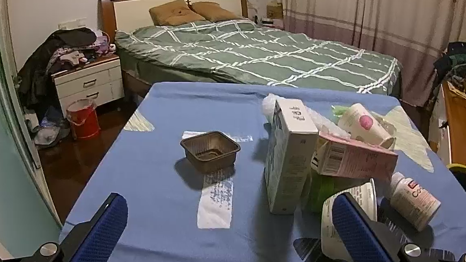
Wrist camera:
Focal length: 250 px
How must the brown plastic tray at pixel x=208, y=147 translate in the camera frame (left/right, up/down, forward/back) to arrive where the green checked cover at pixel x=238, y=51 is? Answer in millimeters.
right 118 mm, then up 561 mm, then forward 1292 mm
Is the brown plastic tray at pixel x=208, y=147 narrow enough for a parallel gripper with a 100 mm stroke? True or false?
true
